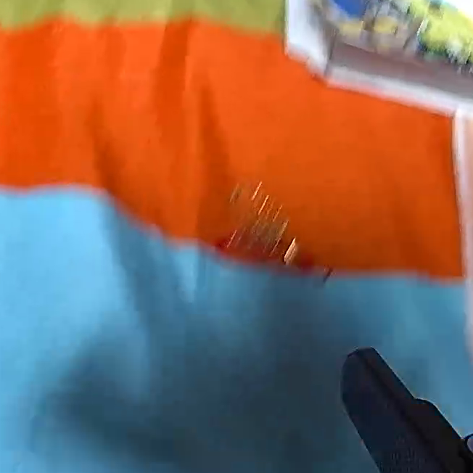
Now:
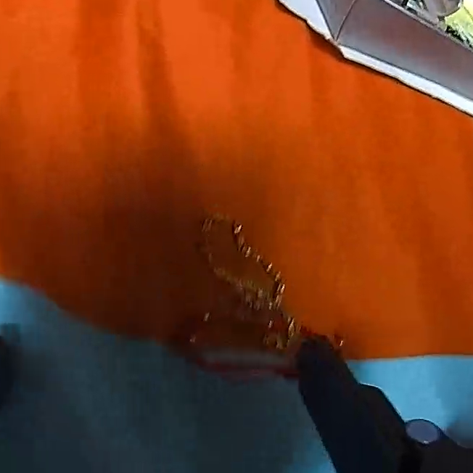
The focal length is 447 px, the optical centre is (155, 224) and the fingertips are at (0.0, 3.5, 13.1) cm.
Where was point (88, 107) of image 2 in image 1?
[165, 133]
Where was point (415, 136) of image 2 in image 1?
[392, 133]
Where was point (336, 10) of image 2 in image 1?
[324, 52]
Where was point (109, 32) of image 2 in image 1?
[177, 85]
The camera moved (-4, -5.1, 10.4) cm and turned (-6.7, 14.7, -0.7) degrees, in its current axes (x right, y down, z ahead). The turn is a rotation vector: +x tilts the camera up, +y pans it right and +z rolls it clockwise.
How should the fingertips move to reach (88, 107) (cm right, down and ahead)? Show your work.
Same point in image 1: (165, 133)
Lens distortion: small
With the camera's turn undone = (165, 133) rotated by (6.7, -14.7, 0.7) degrees = (48, 73)
Shift in x = 48 - 88 = -40 px
Pixels from centre = 48 - 155 = -107 px
Depth = (focal length * move right - pixels from centre * move ahead) / shift = (447 * (-4) - (-107) * 10.4) / (-40) = (-1788 - (-1112.8)) / (-40) = -675.2 / (-40) = 16.9 cm
Right of the camera ~ -2.6 cm
Down from the camera ~ -4.6 cm
Offset = (right, down, depth) - fingertips = (-2.6, -4.6, 16.9) - (0.0, 3.5, 13.1) = (-2.6, -8.1, 3.8) cm
If I closed now, would that point be between the fingertips? no
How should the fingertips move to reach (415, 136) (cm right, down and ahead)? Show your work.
Same point in image 1: (392, 133)
Lens distortion: large, but it has little effect on this depth
With the camera's turn undone = (392, 133) rotated by (6.7, -14.7, 0.7) degrees = (266, 90)
Shift in x = 266 - 415 = -149 px
Pixels from centre = 266 - 155 = 111 px
Depth = (focal length * move right - pixels from centre * move ahead) / shift = (447 * (-4) - 111 * 10.4) / (-149) = (-1788 - 1154.4) / (-149) = -2942.4 / (-149) = 19.7 cm
Right of the camera ~ 13.3 cm
Down from the camera ~ -4.5 cm
Offset = (right, down, depth) - fingertips = (13.3, -4.5, 19.7) - (0.0, 3.5, 13.1) = (13.3, -8.0, 6.6) cm
If I closed now, would that point be between the fingertips? no
